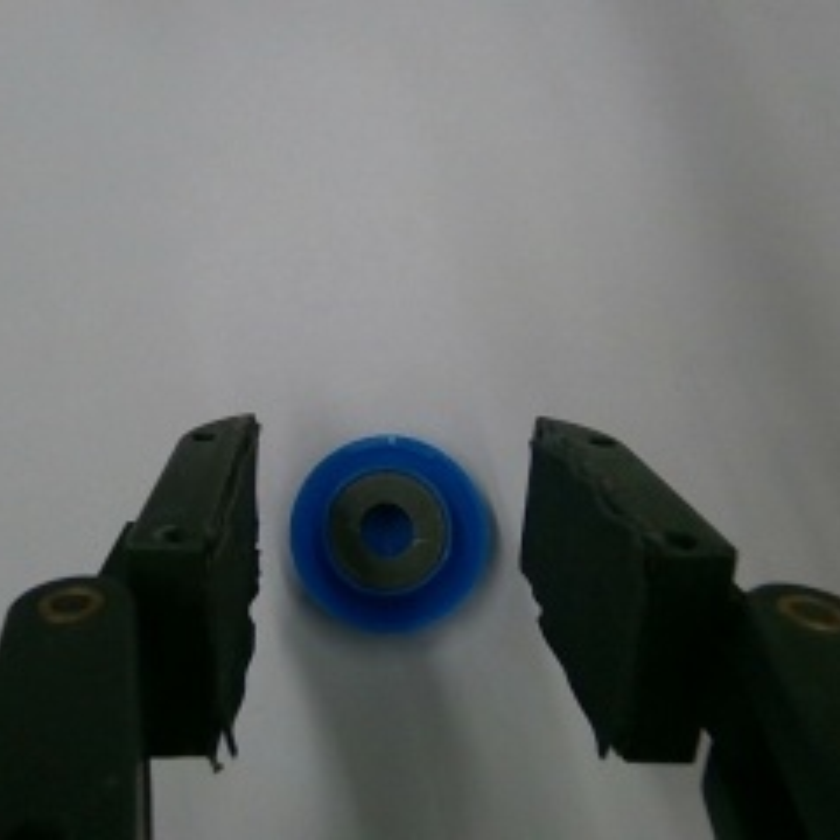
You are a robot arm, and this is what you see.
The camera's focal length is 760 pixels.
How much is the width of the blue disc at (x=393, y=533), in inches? 1.1in
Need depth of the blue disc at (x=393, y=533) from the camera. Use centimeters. Around 11.6cm.
